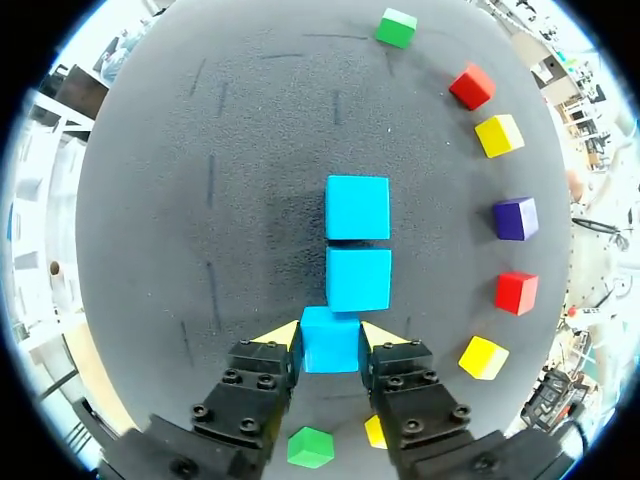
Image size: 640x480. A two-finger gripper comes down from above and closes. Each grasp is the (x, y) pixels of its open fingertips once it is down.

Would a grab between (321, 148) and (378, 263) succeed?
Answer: No

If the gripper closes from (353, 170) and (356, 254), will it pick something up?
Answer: No

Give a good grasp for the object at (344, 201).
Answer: [[305, 211], [393, 212]]

